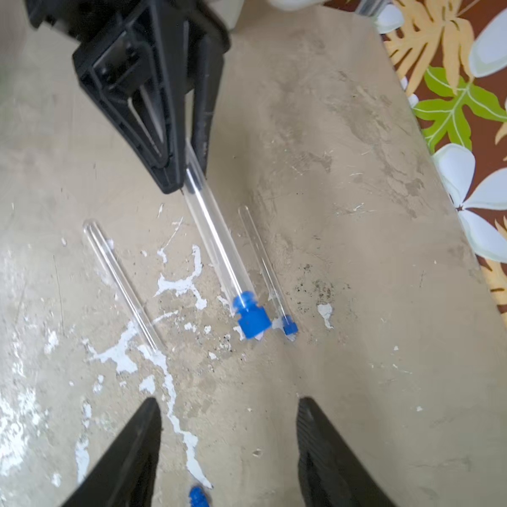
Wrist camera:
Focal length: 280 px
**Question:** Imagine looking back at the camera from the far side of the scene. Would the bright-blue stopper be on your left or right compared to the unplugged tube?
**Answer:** Left.

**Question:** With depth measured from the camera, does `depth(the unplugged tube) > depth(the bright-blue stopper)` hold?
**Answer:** Yes.

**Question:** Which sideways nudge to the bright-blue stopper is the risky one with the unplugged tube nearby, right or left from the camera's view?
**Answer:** Left.

